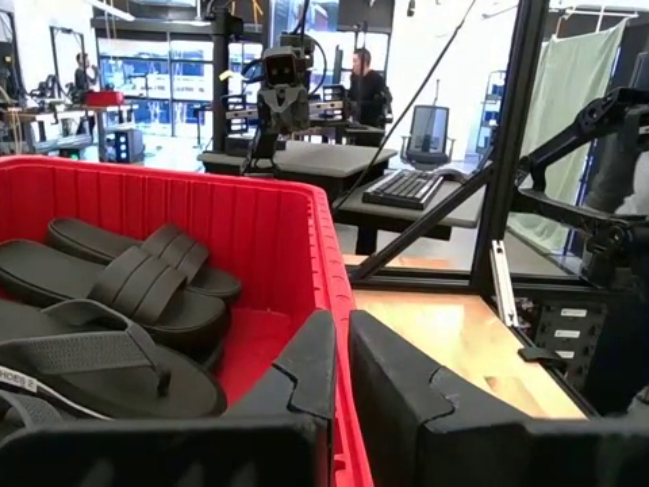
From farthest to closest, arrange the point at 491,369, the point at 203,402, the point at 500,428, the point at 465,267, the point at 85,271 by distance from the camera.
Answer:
the point at 465,267 > the point at 491,369 > the point at 85,271 > the point at 203,402 > the point at 500,428

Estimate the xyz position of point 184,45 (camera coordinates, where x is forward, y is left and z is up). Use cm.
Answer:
(523.2, 170.5, 240.9)

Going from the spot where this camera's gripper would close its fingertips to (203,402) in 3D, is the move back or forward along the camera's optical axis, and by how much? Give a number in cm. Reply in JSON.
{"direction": "forward", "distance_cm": 24.9}

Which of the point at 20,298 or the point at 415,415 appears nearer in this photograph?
the point at 415,415

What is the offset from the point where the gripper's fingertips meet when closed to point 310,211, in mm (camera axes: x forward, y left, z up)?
(427, 22, 59)

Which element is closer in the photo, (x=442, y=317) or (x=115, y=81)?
(x=442, y=317)

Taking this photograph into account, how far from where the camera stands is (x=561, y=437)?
0.120 ft

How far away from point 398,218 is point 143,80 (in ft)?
16.997

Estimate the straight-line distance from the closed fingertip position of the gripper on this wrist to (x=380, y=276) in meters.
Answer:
0.707

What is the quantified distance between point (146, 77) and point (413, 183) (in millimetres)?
4988

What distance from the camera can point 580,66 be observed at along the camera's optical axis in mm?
3506

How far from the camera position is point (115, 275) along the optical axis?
442mm

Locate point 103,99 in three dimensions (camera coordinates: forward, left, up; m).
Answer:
(4.940, 2.573, 1.676)

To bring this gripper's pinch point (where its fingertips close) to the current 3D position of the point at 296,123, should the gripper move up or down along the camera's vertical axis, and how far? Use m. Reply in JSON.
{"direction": "up", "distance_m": 0.196}

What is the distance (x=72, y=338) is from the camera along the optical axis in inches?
12.32

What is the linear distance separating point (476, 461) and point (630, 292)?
93.6 cm

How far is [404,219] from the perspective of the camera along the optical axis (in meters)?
1.069

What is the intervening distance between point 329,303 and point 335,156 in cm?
116.5

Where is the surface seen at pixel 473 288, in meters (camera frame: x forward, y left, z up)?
(0.802, -0.267, -0.082)

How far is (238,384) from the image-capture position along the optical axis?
488 mm

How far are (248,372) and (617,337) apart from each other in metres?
0.786

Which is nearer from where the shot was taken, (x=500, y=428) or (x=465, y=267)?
(x=500, y=428)

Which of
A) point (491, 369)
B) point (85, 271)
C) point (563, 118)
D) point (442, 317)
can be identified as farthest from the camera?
point (563, 118)

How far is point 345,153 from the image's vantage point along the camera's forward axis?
1478 mm

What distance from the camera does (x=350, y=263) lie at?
2.903 feet

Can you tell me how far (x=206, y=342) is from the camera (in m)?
0.472

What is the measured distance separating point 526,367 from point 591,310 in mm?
315
